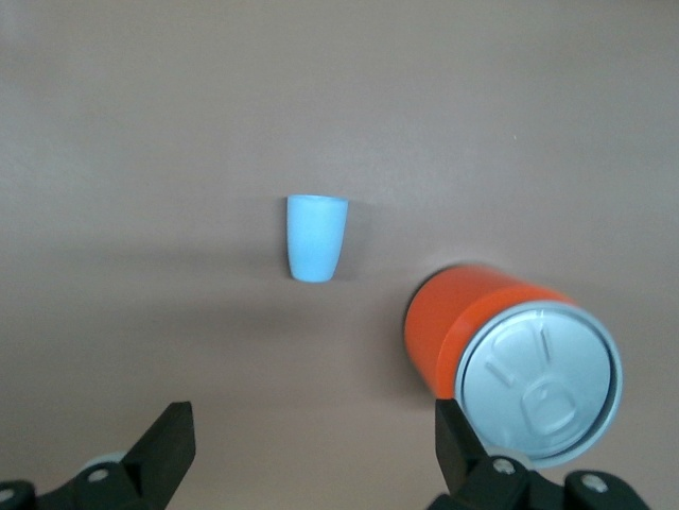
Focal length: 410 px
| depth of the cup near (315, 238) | 50.8 cm |
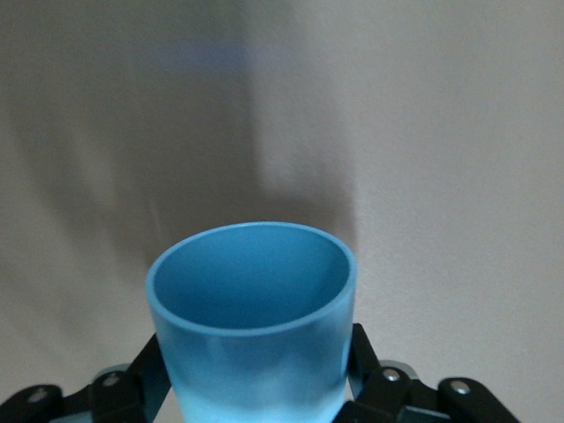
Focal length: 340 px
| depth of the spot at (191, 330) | 10.3 cm |
